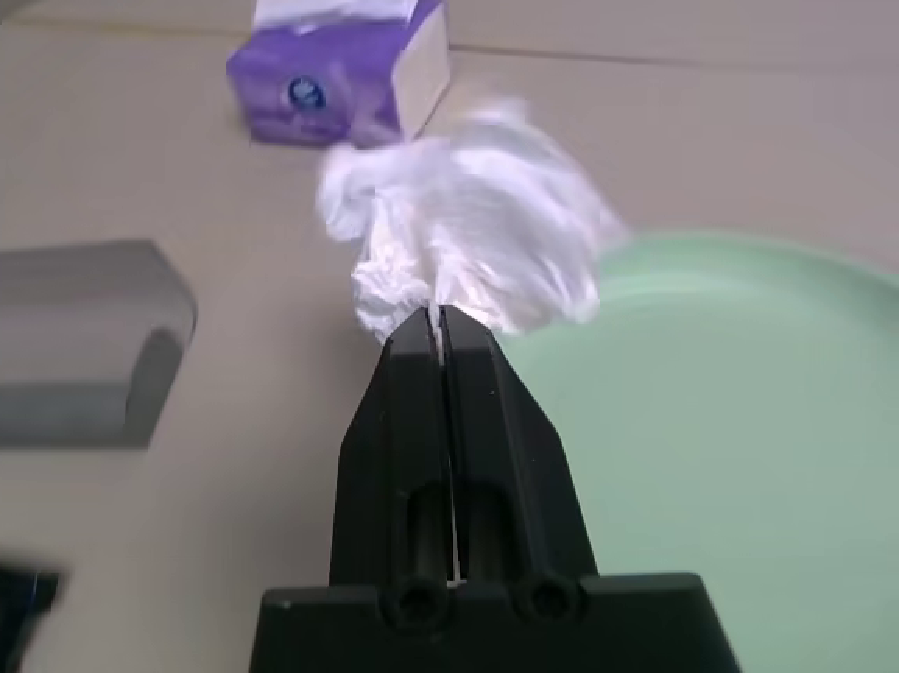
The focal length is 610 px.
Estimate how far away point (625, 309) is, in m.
0.262
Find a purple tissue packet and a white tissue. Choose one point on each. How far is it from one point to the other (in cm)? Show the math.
Purple tissue packet: at (357, 81), depth ≈ 36.0 cm
White tissue: at (298, 10), depth ≈ 39.0 cm
Difference across the image ≈ 7.0 cm
Depth difference = 39.0 - 36.0 = 3.0 cm
Distance = √(difference across the image² + depth difference²) = √(7.0² + 3.0²) = 7.6 cm
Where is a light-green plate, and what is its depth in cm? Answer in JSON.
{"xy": [723, 404], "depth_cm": 22.9}
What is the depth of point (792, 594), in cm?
18.5
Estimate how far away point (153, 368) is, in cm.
27.8
